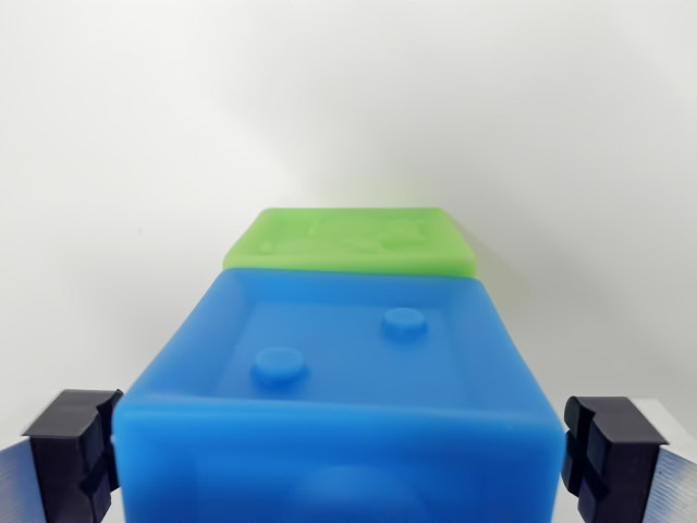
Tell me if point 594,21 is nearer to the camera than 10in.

yes

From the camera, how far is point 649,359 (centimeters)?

17.6

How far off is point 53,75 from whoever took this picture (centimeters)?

15.1

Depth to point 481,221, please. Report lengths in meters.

0.163

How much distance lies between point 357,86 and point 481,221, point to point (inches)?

2.1

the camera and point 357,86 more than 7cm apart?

yes

